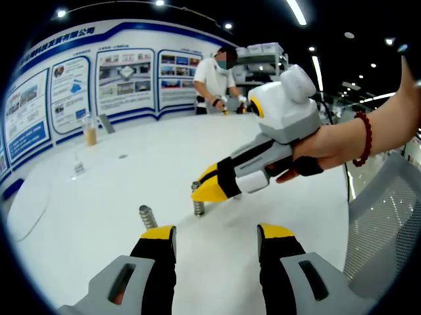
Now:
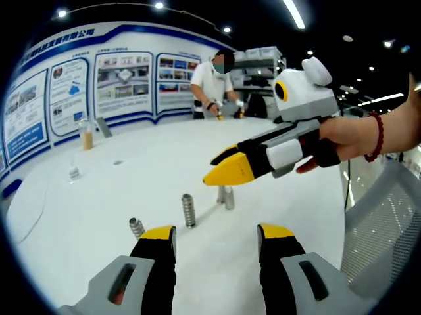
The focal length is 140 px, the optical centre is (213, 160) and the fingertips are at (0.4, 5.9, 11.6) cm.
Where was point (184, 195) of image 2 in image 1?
[194, 183]
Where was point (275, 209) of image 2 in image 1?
[276, 204]
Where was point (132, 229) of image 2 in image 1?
[142, 216]
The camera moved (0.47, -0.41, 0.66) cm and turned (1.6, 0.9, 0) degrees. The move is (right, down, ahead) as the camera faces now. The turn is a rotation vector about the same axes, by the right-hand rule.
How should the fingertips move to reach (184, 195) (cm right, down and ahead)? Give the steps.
Same point in image 1: (194, 183)
Lens distortion: small
Corrected for the turn = (194, 183) rotated by (-1.6, -0.9, 0) degrees = (192, 187)
Shift in x = 192 − 184 = 8 px, too small to triangulate
Depth by eye ≈ 17.7 cm
Right of the camera ≈ -3.9 cm
Down from the camera ≈ 4.6 cm
Offset = (right, down, depth) − fingertips = (-3.9, 4.6, 17.7) − (0.4, 5.9, 11.6) = (-4.3, -1.3, 6.1) cm
Between the fingers? no
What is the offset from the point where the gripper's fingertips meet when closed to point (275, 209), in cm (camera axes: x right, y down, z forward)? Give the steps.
Same point in image 1: (276, 204)
Lens distortion: too large to triangulate
Depth by eye ≈ 22.4 cm
Right of the camera ≈ 11.1 cm
Down from the camera ≈ 8.8 cm
Offset = (right, down, depth) − fingertips = (11.1, 8.8, 22.4) − (0.4, 5.9, 11.6) = (10.7, 2.9, 10.8) cm
Between the fingers? no
